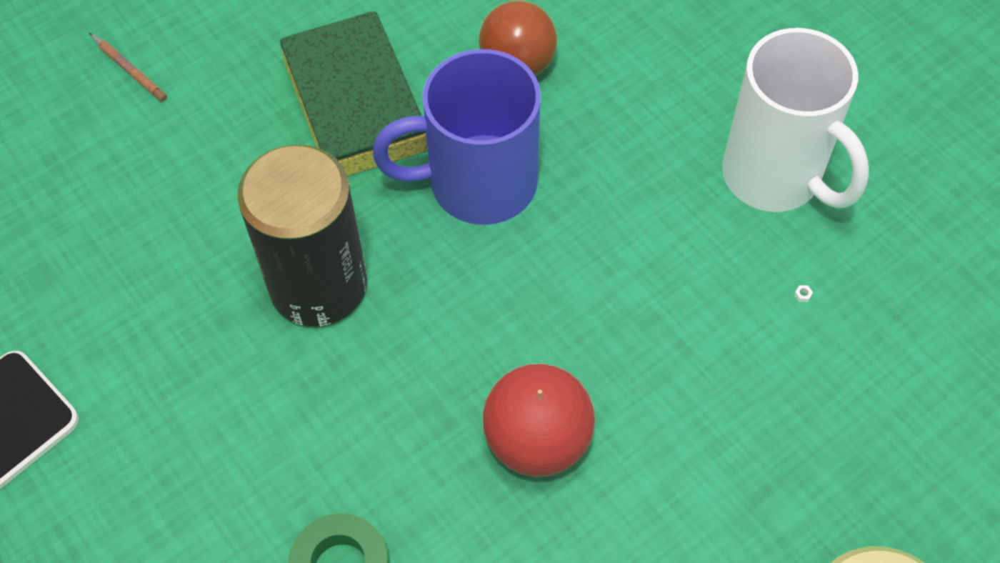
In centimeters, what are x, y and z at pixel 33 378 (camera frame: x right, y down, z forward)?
(-29.9, 6.2, 83.7)

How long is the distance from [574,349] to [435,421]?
0.338 ft

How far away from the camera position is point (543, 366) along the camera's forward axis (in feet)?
2.590

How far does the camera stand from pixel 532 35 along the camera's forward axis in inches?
36.04

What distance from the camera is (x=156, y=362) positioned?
0.851 m

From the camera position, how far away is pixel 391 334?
860 millimetres

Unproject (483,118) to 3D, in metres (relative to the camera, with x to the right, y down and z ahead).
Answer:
(-0.012, -0.114, 0.914)

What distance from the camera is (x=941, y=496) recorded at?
80.3 cm

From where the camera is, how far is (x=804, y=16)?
3.239 feet

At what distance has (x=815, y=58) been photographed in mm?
855

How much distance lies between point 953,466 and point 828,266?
0.155 m

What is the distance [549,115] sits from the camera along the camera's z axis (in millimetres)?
945

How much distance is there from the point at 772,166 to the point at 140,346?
1.416ft

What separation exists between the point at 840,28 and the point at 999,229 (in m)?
0.197

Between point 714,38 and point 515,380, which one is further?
point 714,38

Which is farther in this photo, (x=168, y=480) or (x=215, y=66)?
(x=215, y=66)

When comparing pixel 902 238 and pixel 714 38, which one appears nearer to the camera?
pixel 902 238
